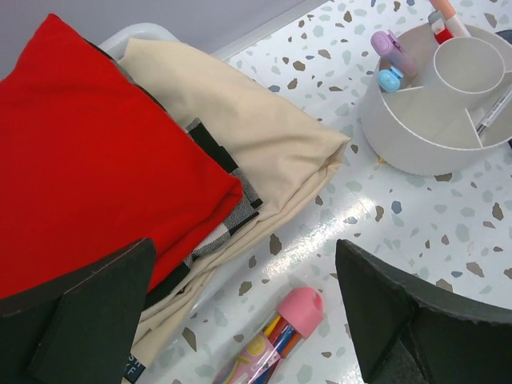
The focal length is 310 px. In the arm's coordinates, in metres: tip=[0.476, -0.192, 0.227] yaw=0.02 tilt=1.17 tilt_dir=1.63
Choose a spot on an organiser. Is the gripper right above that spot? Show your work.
Organiser: at (454, 70)
Spot straight below the gripper: (268, 278)
Offset right in the picture: about 0.191 m
Offset up in the picture: about 0.189 m
Picture right, in the arm's axes = (cos(yaw), sin(yaw)) = (cos(0.02), sin(0.02)) = (1.000, 0.020)
Picture up, in the arm's axes = (-sin(yaw), cos(yaw)) = (-0.020, 1.000)
Move = offset right * picture right + offset up * picture up = 0.191 * (1.000, 0.020) + 0.189 * (-0.020, 1.000) = (0.187, 0.193) m
Goal = tip + move = (0.476, -0.192) + (0.187, 0.193) = (0.663, 0.001) m
Length of the move = sqrt(0.187^2 + 0.193^2) = 0.269 m
Lined up (within 0.02 m)? 0.269 >= 0.02, so no
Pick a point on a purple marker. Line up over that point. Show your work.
Purple marker: at (386, 46)
Spot straight below the gripper: (268, 278)
Offset right in the picture: about 0.113 m
Offset up in the picture: about 0.185 m
Picture right, in the arm's axes = (cos(yaw), sin(yaw)) = (cos(0.02), sin(0.02)) = (1.000, 0.020)
Picture up, in the arm's axes = (-sin(yaw), cos(yaw)) = (-0.020, 1.000)
Move = offset right * picture right + offset up * picture up = 0.113 * (1.000, 0.020) + 0.185 * (-0.020, 1.000) = (0.109, 0.187) m
Goal = tip + move = (0.476, -0.192) + (0.109, 0.187) = (0.585, -0.005) m
Length of the move = sqrt(0.109^2 + 0.187^2) = 0.216 m
Lined up to begin with (within 0.02 m)? 0.216 >= 0.02, so no
